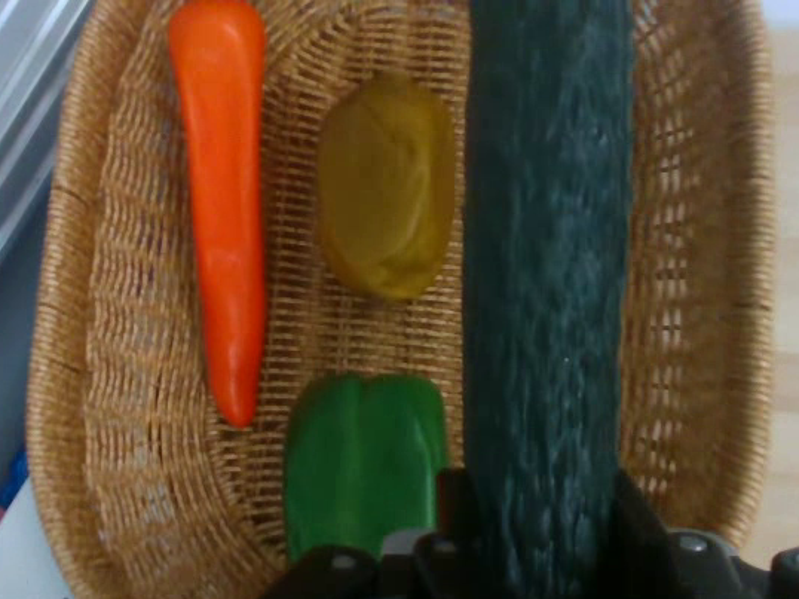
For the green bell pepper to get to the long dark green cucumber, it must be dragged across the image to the right.
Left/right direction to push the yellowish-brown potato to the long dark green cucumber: right.
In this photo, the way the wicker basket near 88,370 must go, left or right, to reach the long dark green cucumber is right.
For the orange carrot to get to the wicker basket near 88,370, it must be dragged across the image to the left.
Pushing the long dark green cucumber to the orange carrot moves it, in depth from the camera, farther
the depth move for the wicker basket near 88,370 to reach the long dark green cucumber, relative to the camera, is closer
